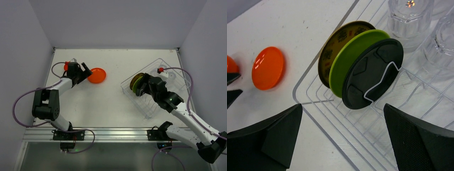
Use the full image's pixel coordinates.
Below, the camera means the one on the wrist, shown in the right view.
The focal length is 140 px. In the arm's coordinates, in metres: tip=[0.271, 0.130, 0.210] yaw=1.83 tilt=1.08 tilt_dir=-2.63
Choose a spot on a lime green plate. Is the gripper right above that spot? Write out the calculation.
Lime green plate: pixel (347, 57)
Where the gripper would land: (379, 106)
Offset right in the image ≈ -0.020 m
Offset up in the image ≈ 0.077 m
Image right, in the arm's axes = (cos(yaw), sin(yaw)) = (cos(1.83), sin(1.83)) = (-0.256, 0.967)
Image up, in the arm's axes = (-sin(yaw), cos(yaw)) = (-0.967, -0.256)
Move = offset right × image right + offset up × image up = -0.020 × (-0.256, 0.967) + 0.077 × (-0.967, -0.256) = (-0.069, -0.039) m
New position = tip + move = (0.271, 0.130) + (-0.069, -0.039) = (0.202, 0.091) m
Length of the move = √((-0.069)² + (-0.039)²) = 0.079 m
Lined up (within 0.02 m)? 0.079 ≥ 0.02, so no
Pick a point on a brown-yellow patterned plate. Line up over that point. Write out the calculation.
Brown-yellow patterned plate: pixel (329, 53)
Where the gripper would land: (379, 106)
Offset right in the image ≈ -0.062 m
Offset up in the image ≈ 0.096 m
Image right, in the arm's axes = (cos(yaw), sin(yaw)) = (cos(1.83), sin(1.83)) = (-0.256, 0.967)
Image up, in the arm's axes = (-sin(yaw), cos(yaw)) = (-0.967, -0.256)
Move = offset right × image right + offset up × image up = -0.062 × (-0.256, 0.967) + 0.096 × (-0.967, -0.256) = (-0.077, -0.085) m
New position = tip + move = (0.271, 0.130) + (-0.077, -0.085) = (0.194, 0.045) m
Length of the move = √((-0.077)² + (-0.085)²) = 0.115 m
Already lined up (within 0.02 m)? 0.115 ≥ 0.02, so no
